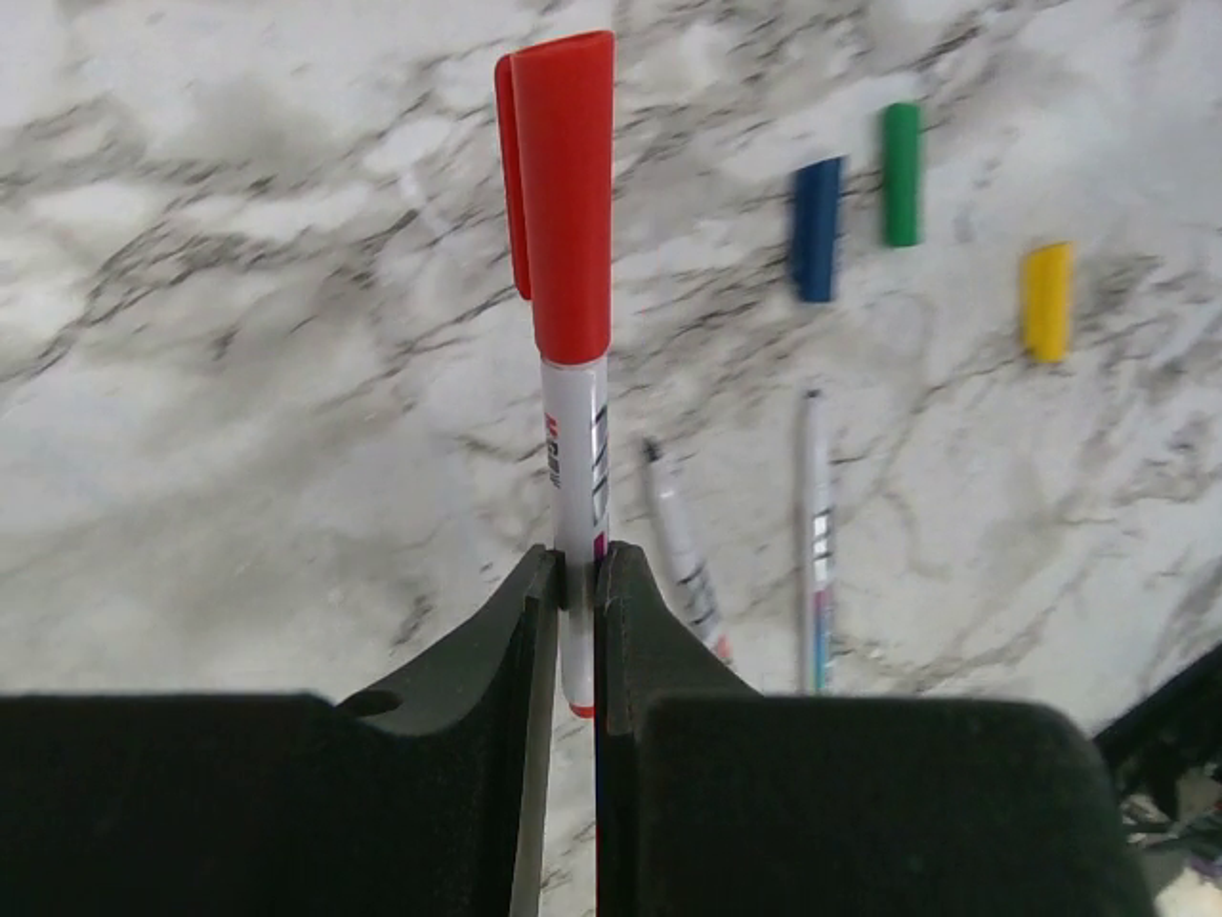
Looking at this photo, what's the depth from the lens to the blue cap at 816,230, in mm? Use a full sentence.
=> Relative to the camera, the blue cap at 816,230 sits at a depth of 217 mm.
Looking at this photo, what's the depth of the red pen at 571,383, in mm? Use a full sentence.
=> Relative to the camera, the red pen at 571,383 sits at a depth of 107 mm.
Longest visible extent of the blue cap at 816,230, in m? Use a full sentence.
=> Physically, the blue cap at 816,230 is about 0.040 m in length.
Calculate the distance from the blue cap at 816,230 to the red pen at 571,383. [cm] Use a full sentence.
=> Taking depth into account, the blue cap at 816,230 and the red pen at 571,383 are 14.0 cm apart.
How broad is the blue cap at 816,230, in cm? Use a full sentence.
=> To fit around the blue cap at 816,230, the fingers should spread 1.4 cm.
